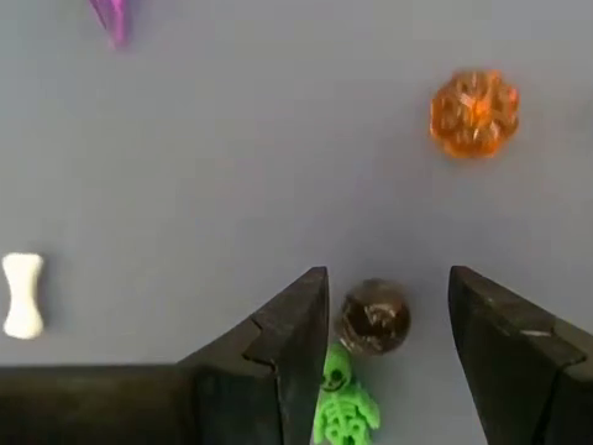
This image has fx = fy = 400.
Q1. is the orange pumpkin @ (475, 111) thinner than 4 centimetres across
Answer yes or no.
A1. Yes

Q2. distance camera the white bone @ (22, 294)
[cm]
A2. 12.0 centimetres

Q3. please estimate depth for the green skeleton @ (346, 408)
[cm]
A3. 11.0 centimetres

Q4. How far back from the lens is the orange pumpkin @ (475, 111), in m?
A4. 0.106 metres

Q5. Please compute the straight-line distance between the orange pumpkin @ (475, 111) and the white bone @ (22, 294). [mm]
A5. 142 millimetres

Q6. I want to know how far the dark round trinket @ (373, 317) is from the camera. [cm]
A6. 10.2 centimetres

